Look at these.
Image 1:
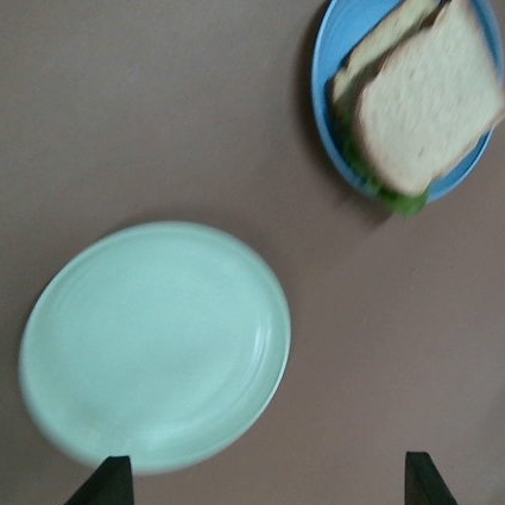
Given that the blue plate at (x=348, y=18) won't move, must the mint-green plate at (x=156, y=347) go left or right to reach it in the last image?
right
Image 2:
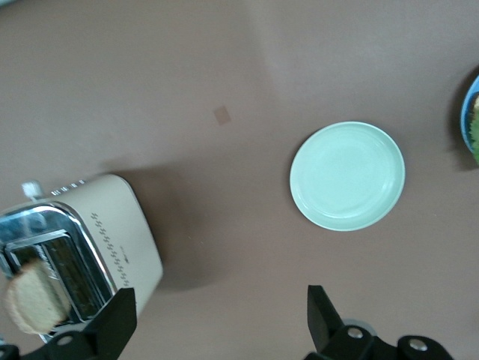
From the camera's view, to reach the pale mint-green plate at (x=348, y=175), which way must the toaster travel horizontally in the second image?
right
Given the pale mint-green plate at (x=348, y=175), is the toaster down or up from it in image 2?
down
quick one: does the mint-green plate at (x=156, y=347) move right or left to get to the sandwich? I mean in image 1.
right
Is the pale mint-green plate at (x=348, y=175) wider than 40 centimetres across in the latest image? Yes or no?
no
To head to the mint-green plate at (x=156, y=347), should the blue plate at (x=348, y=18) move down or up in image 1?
down
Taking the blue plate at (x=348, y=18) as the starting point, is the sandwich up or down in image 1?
down
